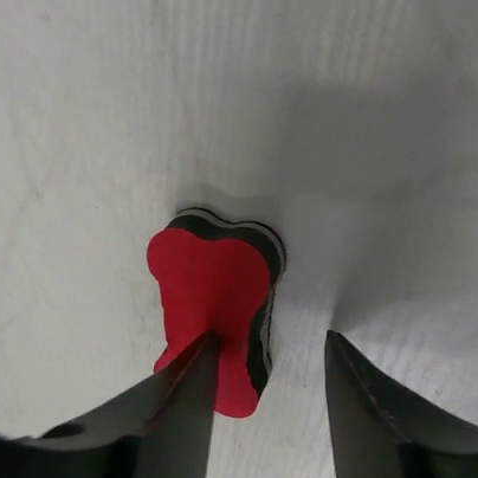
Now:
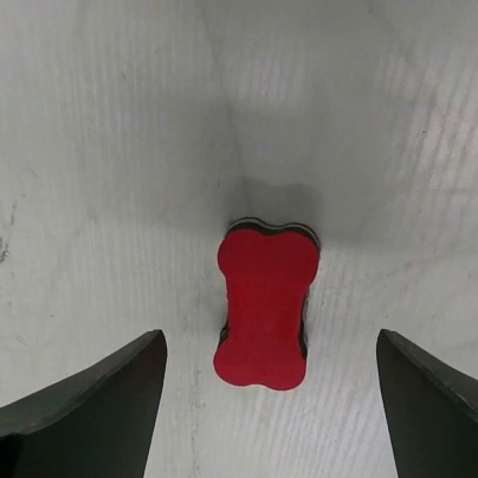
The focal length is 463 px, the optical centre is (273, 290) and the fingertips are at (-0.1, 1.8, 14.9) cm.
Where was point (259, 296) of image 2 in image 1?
[201, 314]
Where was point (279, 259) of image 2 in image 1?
[221, 272]
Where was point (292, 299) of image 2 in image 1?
[239, 318]
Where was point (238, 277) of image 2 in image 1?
[172, 284]
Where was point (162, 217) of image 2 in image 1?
[107, 198]
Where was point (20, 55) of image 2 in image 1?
out of view
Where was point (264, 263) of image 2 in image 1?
[203, 274]
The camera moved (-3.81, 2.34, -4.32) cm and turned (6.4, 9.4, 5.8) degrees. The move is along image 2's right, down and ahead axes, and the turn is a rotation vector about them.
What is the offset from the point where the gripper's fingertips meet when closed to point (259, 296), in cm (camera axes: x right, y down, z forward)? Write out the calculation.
Same point in image 1: (201, 314)
Lens distortion: small
With the camera's turn undone = (201, 314) rotated by (-6.4, -9.4, -5.8) degrees = (125, 380)
Parallax in x = 125 − 259 = -134 px
Pixels from centre = 125 − 273 = -148 px
Depth = (focal length × move right − pixels from centre × move ahead) / parallax = (463 × (-3.81) − (-148) × (-4.32)) / (-134) = (-1764.03 − 639.36) / (-134) = -2403.39 / (-134) = 17.9 cm
Right of the camera = (x − centre x) × depth / focal length = (259 − 273) × 17.9 / 463 = -0.5 cm
Down from the camera = (y − centre y) × depth / focal length = (296 − 290) × 17.9 / 463 = 0.2 cm
From the fingertips = (right, down, depth) − fingertips = (-0.5, 0.2, 17.9) − (-0.1, 1.8, 14.9) = (-0.4, -1.6, 3.0) cm
Between the fingers? no
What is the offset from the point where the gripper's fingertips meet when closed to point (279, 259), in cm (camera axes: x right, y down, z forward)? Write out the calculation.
Same point in image 1: (221, 272)
Lens distortion: small
With the camera's turn undone = (221, 272) rotated by (-6.4, -9.4, -5.8) degrees = (143, 334)
Parallax in x = 143 − 279 = -136 px
Pixels from centre = 143 − 273 = -130 px
Depth = (focal length × move right − pixels from centre × move ahead) / parallax = (463 × (-3.81) − (-130) × (-4.32)) / (-136) = (-1764.03 − 561.6) / (-136) = -2325.63 / (-136) = 17.1 cm
Right of the camera = (x − centre x) × depth / focal length = (279 − 273) × 17.1 / 463 = 0.2 cm
Down from the camera = (y − centre y) × depth / focal length = (259 − 290) × 17.1 / 463 = -1.1 cm
From the fingertips = (right, down, depth) − fingertips = (0.2, -1.1, 17.1) − (-0.1, 1.8, 14.9) = (0.3, -2.9, 2.2) cm
Between the fingers? no
